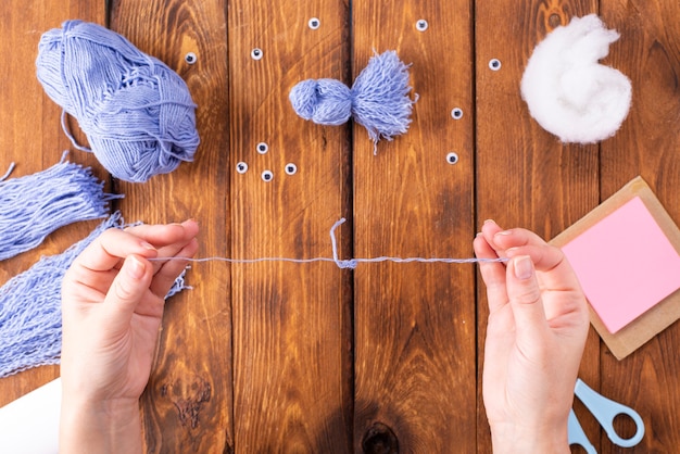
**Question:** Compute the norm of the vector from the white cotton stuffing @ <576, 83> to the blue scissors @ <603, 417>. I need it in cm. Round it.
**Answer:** 27 centimeters

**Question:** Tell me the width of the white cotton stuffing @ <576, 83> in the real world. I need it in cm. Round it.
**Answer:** 9 centimeters

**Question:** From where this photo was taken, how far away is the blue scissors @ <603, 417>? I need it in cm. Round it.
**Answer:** 75 centimeters

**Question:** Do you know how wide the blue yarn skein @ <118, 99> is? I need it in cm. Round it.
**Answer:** 9 centimeters

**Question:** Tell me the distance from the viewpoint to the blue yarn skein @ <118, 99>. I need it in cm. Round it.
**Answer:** 69 centimeters

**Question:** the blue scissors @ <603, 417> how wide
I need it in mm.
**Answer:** 61 millimeters

